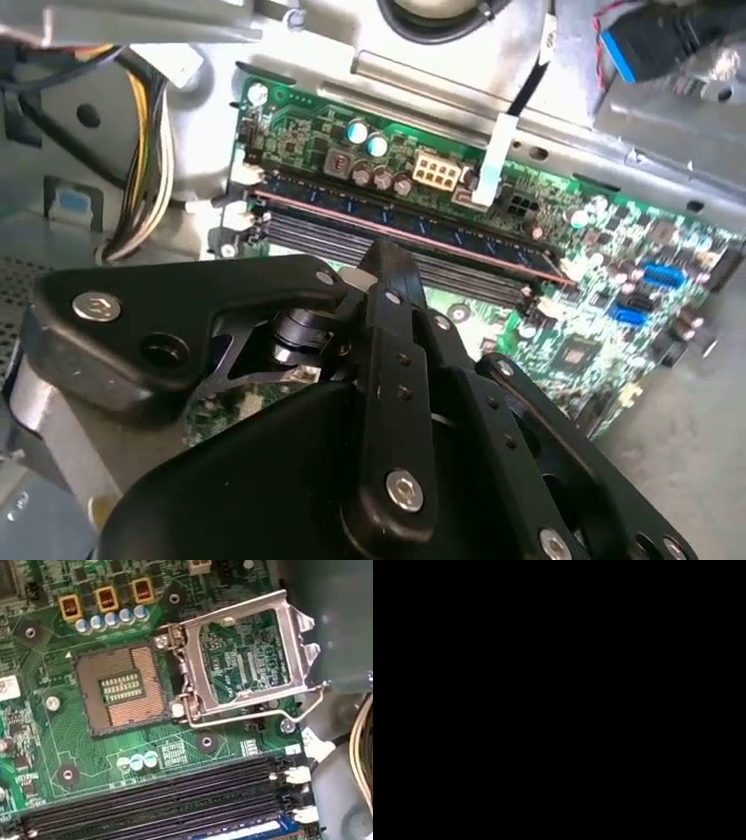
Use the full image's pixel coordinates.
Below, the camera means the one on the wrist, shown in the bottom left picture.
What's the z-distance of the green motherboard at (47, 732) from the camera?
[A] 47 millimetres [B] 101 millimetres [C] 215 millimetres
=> C
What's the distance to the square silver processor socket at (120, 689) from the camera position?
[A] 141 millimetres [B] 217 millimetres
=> B
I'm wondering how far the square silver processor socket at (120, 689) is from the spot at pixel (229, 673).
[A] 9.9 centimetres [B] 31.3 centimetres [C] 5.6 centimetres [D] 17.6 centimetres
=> C
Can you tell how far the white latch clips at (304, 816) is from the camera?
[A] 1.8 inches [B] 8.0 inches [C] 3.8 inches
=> B
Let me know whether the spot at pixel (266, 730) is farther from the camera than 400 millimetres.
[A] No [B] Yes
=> A
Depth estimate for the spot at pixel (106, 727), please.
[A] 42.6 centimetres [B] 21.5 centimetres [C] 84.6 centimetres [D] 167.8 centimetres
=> B
